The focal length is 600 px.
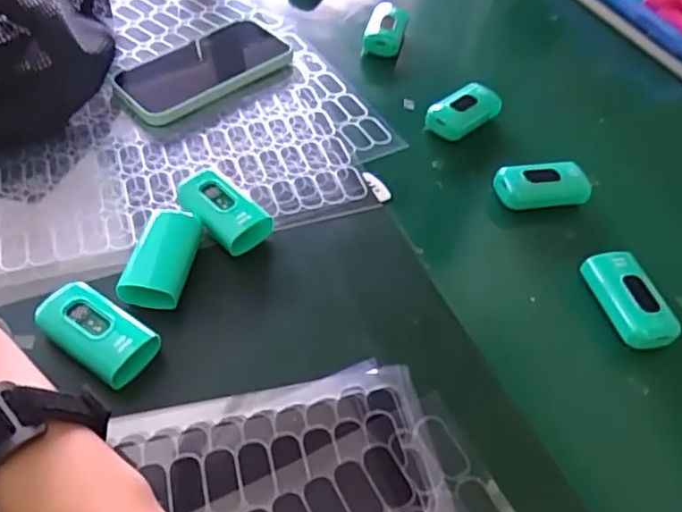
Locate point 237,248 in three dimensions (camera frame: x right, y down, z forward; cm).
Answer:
(-6.7, -0.5, 38.2)

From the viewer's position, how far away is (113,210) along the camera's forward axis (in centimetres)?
40.9

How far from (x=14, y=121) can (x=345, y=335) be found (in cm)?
29.3

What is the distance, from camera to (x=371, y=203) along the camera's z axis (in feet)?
1.42

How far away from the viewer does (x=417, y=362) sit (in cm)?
34.9

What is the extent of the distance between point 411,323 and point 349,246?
70 mm

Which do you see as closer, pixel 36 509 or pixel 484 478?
pixel 36 509

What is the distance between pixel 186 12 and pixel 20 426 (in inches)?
17.53

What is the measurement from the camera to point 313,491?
0.953 ft

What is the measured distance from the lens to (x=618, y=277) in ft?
1.33

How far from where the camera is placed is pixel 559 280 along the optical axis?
0.50m

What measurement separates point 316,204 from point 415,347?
0.13 metres

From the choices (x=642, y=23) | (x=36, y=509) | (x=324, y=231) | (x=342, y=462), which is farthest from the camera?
(x=642, y=23)

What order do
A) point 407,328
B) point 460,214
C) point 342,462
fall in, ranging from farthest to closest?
point 460,214 → point 407,328 → point 342,462

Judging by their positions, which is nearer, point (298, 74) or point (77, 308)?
point (77, 308)

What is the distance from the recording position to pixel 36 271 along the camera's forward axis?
0.37m

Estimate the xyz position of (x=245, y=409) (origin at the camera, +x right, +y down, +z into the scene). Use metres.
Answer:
(-0.051, 0.082, 0.318)

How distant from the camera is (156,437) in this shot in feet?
0.99

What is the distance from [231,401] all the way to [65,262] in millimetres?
149

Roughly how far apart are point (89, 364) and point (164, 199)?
0.14 metres

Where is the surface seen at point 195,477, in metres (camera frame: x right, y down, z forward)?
(-0.071, 0.108, 0.291)

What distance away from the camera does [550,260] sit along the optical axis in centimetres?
49.7

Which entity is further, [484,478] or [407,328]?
[407,328]
